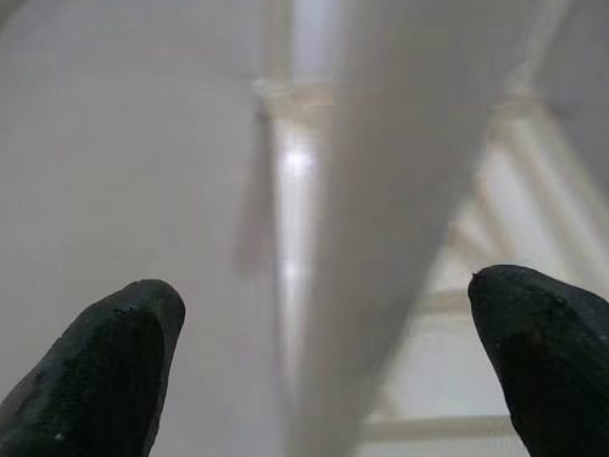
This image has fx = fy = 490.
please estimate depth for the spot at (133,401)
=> Roughly 0.073 metres.
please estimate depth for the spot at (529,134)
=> Roughly 0.581 metres.
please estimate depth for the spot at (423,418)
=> Roughly 0.377 metres.
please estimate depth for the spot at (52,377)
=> Roughly 0.065 metres.
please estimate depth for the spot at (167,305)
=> Roughly 0.093 metres.
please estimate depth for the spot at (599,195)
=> Roughly 0.529 metres.
